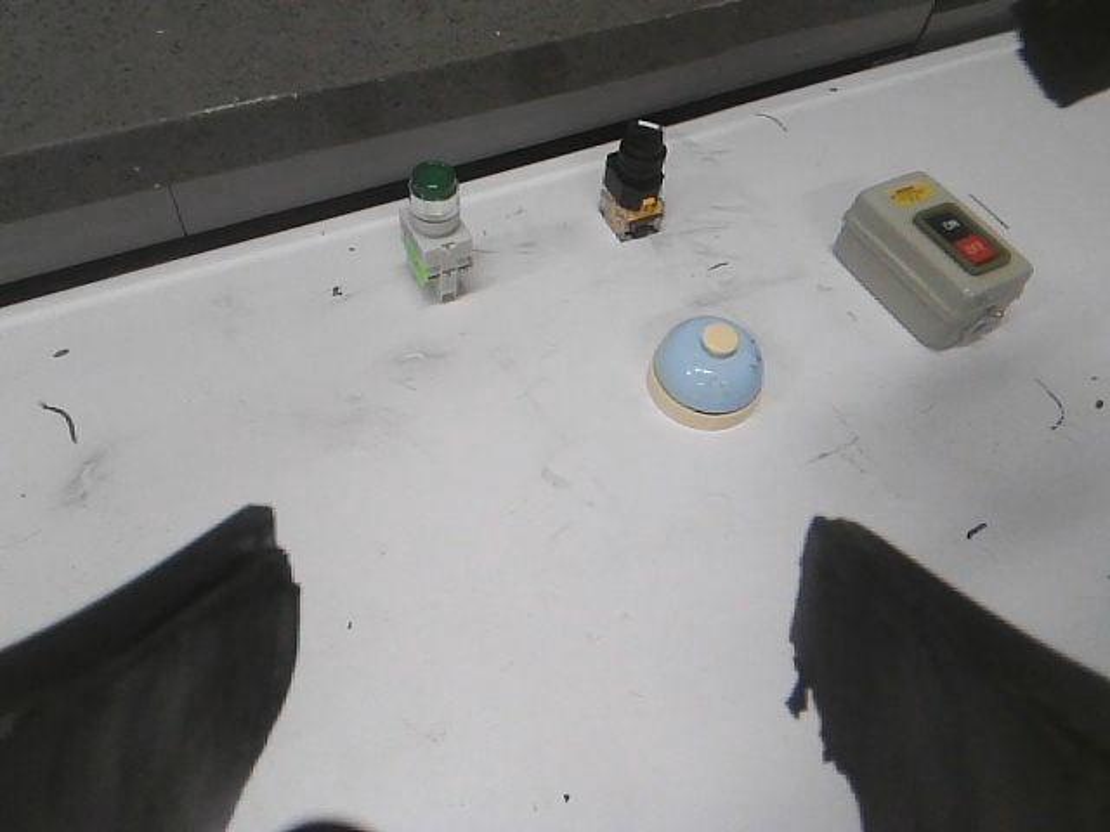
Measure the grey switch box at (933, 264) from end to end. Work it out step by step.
Physical size ≈ 11.0 cm
Opposite edges: (857, 197), (998, 322)
Size in the image = √((998 - 857)² + (322 - 197)²) = 188 px
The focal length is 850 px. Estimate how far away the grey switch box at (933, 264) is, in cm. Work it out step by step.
Distance = focal length × physical size / size in the image = 850 × 11.0 / 188 = 49.7 cm
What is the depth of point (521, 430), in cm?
45.1
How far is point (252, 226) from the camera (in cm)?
53.1
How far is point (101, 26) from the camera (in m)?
0.47
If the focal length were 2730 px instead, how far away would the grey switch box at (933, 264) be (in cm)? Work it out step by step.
Distance = focal length × physical size / size in the image = 2730 × 11.0 / 188 = 159.7 cm
